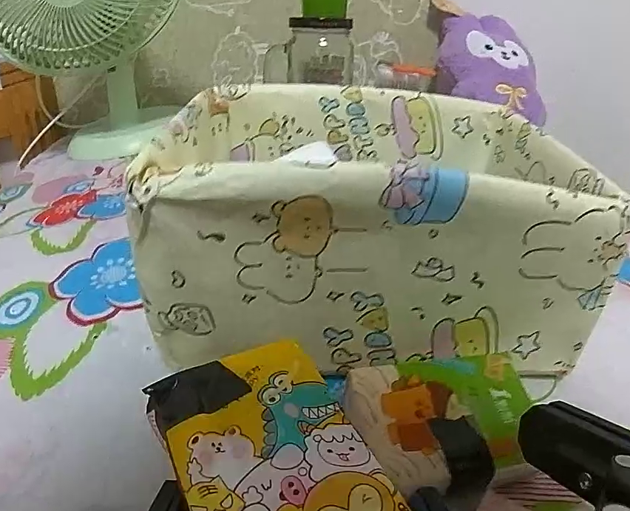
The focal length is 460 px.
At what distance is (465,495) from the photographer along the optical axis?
0.138m

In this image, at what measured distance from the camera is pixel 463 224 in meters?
0.152

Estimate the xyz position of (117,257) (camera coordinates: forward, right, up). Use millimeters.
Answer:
(287, -131, 4)

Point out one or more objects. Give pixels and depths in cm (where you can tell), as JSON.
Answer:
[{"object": "pale yellow fabric box", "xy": [366, 256], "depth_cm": 15.9}, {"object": "purple plush", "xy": [492, 57], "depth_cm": 52.4}, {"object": "yellow cartoon tissue pack", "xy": [292, 485], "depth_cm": 9.4}, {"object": "glass jar", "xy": [322, 49]}]

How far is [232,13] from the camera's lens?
0.572 meters

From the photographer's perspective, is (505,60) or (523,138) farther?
(505,60)

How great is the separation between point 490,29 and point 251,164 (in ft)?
1.895

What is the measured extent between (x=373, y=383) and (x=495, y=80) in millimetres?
498

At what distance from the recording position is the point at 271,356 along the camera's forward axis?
0.125 metres

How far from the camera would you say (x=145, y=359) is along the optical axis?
20.4cm

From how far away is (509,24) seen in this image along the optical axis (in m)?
0.577

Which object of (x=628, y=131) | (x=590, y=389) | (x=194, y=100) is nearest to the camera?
(x=590, y=389)

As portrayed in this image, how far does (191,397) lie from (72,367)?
122 millimetres

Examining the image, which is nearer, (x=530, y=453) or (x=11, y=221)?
(x=530, y=453)

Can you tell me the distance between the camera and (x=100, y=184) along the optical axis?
0.404 metres

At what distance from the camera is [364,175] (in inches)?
5.56

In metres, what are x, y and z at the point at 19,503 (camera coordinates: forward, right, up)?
(0.133, -0.119, -0.091)

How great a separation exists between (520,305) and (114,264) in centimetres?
23.8
